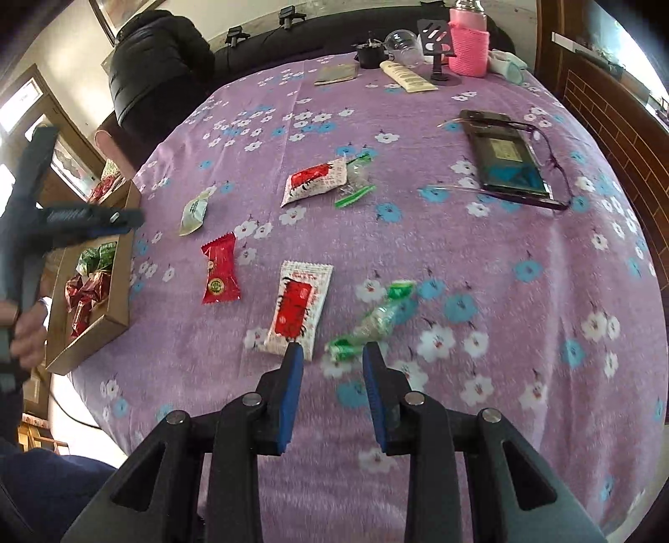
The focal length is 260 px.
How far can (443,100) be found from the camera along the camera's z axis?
276 millimetres

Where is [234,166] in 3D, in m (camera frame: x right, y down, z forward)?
(-0.132, -0.154, 0.300)

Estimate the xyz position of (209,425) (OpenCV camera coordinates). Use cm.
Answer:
(-4.0, 4.6, 6.6)

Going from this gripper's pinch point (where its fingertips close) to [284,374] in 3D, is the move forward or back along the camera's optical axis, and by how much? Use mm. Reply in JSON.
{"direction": "back", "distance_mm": 37}

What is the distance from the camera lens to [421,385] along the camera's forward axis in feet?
0.46

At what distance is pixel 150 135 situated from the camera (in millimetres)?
754

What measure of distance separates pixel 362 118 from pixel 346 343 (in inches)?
11.22

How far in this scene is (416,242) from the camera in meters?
0.19

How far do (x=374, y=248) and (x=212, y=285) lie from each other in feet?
0.44

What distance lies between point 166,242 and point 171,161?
0.773ft

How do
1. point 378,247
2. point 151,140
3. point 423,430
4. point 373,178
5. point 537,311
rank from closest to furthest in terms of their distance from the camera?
point 423,430, point 537,311, point 378,247, point 373,178, point 151,140

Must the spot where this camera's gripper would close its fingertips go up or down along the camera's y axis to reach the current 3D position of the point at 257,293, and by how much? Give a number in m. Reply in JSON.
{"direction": "up", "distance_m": 0.028}

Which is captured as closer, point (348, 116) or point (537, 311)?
point (537, 311)

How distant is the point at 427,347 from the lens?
15.0 cm

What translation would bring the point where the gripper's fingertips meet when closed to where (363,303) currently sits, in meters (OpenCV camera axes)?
(0.019, -0.022, 0.046)

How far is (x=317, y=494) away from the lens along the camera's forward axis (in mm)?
119

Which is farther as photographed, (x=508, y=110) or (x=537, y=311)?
(x=508, y=110)

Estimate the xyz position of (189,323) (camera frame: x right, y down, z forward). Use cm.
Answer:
(-12.7, 3.7, 20.0)

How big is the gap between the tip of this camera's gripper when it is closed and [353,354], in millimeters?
31

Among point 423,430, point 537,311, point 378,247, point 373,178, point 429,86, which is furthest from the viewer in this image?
point 429,86

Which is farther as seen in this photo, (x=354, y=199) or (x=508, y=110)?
(x=508, y=110)

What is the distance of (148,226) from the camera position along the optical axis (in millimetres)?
298

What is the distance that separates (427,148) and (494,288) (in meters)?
0.17

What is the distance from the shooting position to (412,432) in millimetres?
65

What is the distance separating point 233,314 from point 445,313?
15.8 cm

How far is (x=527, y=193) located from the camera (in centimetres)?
17.3

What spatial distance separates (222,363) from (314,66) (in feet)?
2.14
